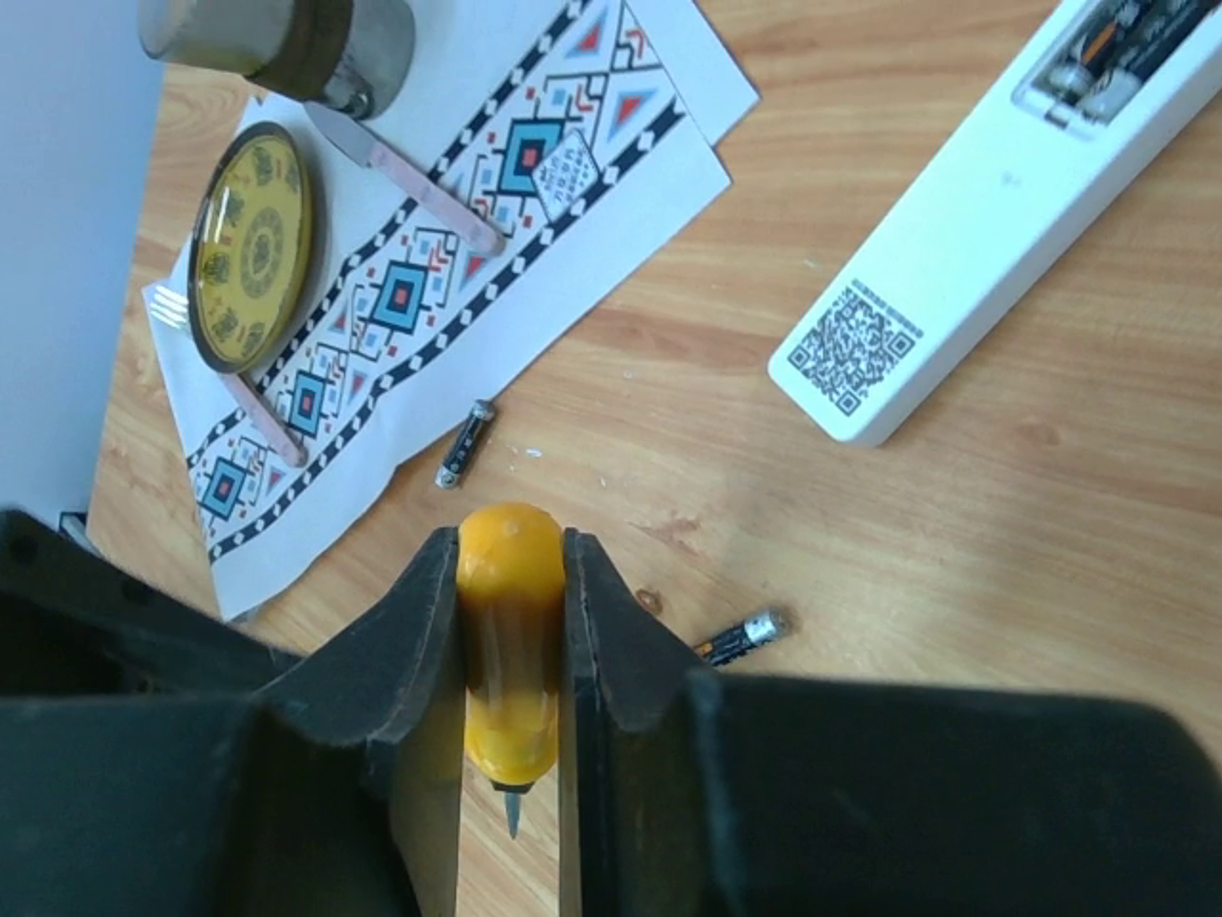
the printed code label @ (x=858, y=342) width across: 1.1 inches
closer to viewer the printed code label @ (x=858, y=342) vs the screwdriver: the screwdriver
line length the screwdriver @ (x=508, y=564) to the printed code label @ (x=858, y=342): 5.5 inches
